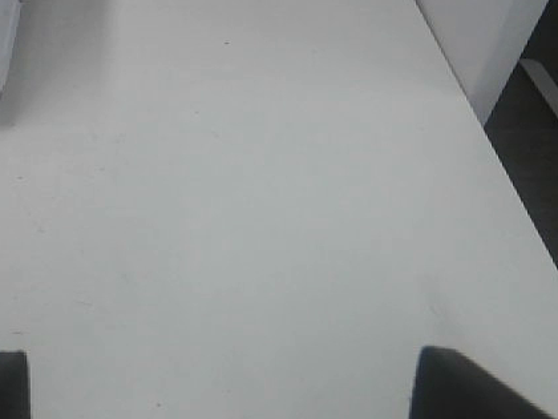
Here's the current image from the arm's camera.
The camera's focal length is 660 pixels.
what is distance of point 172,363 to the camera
Estimated at 0.396 m.
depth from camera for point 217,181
Estimated at 0.507 m.
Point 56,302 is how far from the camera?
Approximately 0.412 m.
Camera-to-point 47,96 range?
It's 0.544 m away.
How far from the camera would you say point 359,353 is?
0.422 m.
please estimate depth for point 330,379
Looks like 0.406 m.
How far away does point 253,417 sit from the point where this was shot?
Depth: 0.381 m.
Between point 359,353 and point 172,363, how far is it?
The distance is about 0.118 m.
